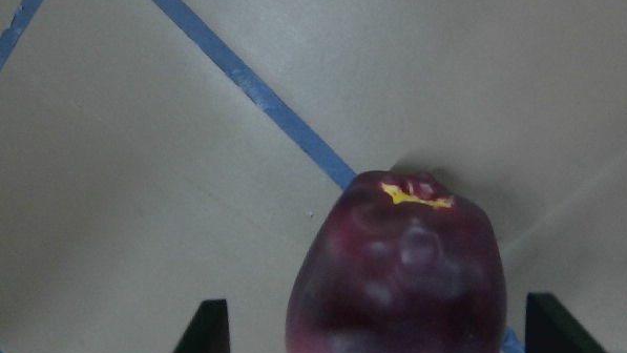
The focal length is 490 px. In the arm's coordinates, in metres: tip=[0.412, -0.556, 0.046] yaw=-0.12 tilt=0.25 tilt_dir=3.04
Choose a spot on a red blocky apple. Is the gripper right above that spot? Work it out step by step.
Red blocky apple: at (397, 302)
Spot straight below the gripper: (374, 307)
Offset right in the image ≈ 0.009 m
Offset up in the image ≈ 0.007 m
Image right, in the arm's axes = (cos(yaw), sin(yaw)) = (cos(-0.12), sin(-0.12)) = (0.993, -0.120)
Image up, in the arm's axes = (-sin(yaw), cos(yaw)) = (0.120, 0.993)
Move = offset right × image right + offset up × image up = 0.009 × (0.993, -0.120) + 0.007 × (0.120, 0.993) = (0.010, 0.006) m
New position = tip + move = (0.412, -0.556) + (0.010, 0.006) = (0.422, -0.550) m
Length of the move = √(0.010² + 0.006²) = 0.012 m
Lined up (within 0.02 m)? 0.012 < 0.02, so yes
